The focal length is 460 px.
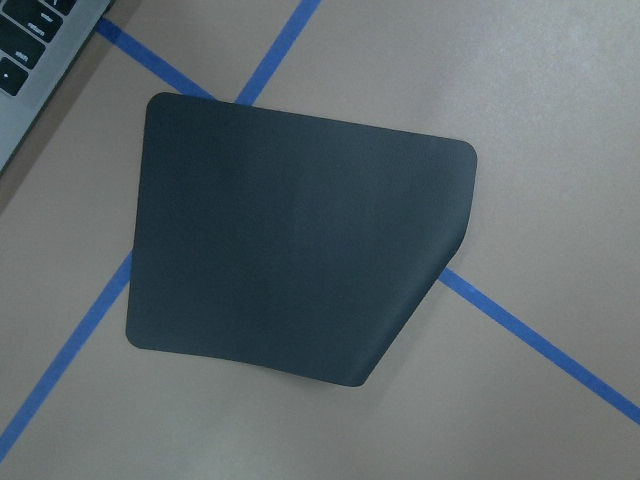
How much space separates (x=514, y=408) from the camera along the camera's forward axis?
12.65 inches

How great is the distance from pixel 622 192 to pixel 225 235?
0.26 metres

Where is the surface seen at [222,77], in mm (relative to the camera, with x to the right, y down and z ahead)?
(-59, -98, 280)

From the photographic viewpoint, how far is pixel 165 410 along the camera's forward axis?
30.8 cm

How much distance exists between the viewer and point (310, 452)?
1.044 ft

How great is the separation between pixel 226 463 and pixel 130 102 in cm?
24.5

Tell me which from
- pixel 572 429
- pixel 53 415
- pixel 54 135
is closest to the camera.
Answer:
pixel 54 135

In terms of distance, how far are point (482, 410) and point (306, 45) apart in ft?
0.88

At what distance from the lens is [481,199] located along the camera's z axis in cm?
30.0

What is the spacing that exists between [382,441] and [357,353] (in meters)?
0.07

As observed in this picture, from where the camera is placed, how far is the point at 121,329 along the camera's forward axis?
0.30 metres

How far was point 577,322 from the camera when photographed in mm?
315

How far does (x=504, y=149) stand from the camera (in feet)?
0.97

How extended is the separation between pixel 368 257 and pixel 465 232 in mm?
65

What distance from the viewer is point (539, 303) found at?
12.28 inches

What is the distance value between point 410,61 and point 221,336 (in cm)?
21.1

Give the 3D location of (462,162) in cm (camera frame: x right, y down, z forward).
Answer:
(9.0, -4.8, 29.3)

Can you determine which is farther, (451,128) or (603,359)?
(603,359)

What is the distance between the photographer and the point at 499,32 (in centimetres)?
28.5

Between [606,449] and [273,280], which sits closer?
[273,280]

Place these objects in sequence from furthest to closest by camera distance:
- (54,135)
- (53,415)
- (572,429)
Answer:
(572,429) > (53,415) > (54,135)

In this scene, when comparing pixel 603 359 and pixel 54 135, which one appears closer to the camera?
pixel 54 135

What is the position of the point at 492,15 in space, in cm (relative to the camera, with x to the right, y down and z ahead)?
(10.6, -13.7, 28.3)
